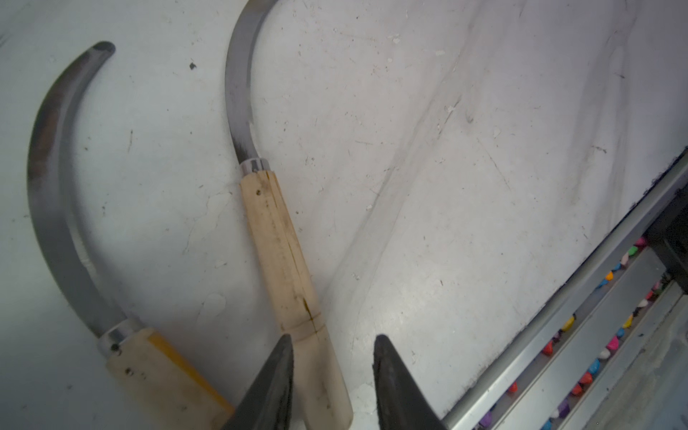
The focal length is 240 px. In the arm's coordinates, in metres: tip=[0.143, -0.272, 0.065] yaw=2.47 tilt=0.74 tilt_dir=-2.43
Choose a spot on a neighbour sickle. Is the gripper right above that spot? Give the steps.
Neighbour sickle: pixel (56, 209)
Going straight down, the gripper lands at: (329, 333)
Gap right in the image ≈ -0.146 m
Gap up in the image ≈ 0.059 m
Image right, in the arm's axes = (cos(yaw), sin(yaw)) = (cos(2.47), sin(2.47)) = (-0.783, 0.622)
Image up, in the arm's axes = (-sin(yaw), cos(yaw)) = (-0.622, -0.783)
Move = gap right × image right + gap up × image up = -0.146 × (-0.783, 0.622) + 0.059 × (-0.622, -0.783) = (0.078, -0.137) m
New position = tip + move = (0.143, -0.272) + (0.078, -0.137) = (0.221, -0.409) m
Length of the move = √(0.078² + (-0.137)²) = 0.158 m
Lined up (within 0.02 m)? 0.158 ≥ 0.02, so no
